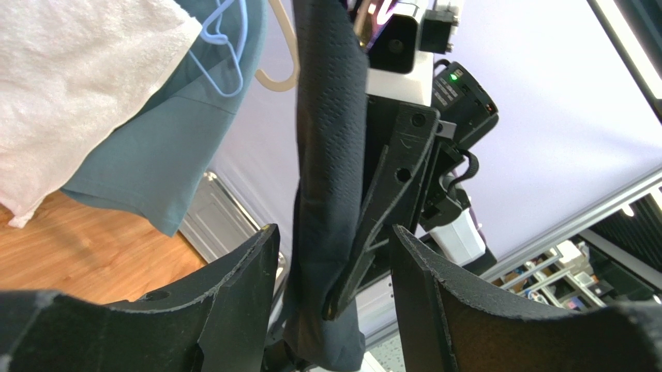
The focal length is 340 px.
Q1. For this image, determine the depth of point (331,246). Tell me briefly.
A1. Depth: 14.0 cm.

Q2. camera to point (314,180) distance pls
Tell me briefly.
A2. Roughly 12.5 cm from the viewpoint.

Q3. What's the depth to point (348,61)? Tell me briefly.
A3. 10.2 cm.

Q4. What's the distance to point (260,311) from the camera position? Tell me briefly.
A4. Somewhere near 11.0 cm.

Q5. Give the depth of point (20,267) relative to the camera. Tell me briefly.
A5. I'd estimate 41.5 cm.

